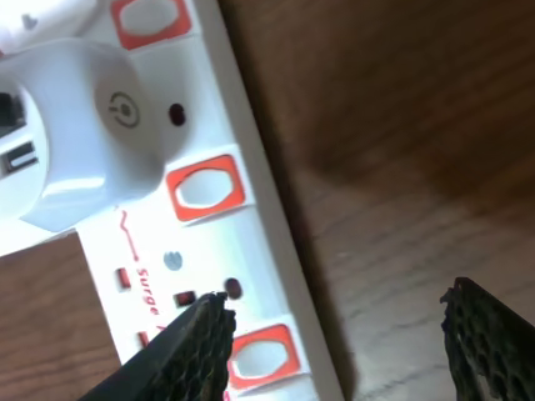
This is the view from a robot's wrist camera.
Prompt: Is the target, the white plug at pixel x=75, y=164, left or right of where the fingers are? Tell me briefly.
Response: Easy: left.

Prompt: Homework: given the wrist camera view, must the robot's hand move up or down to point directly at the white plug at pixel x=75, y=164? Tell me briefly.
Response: Should be up.

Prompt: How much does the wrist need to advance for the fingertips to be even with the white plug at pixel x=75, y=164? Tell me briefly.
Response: 0.014 m ahead.

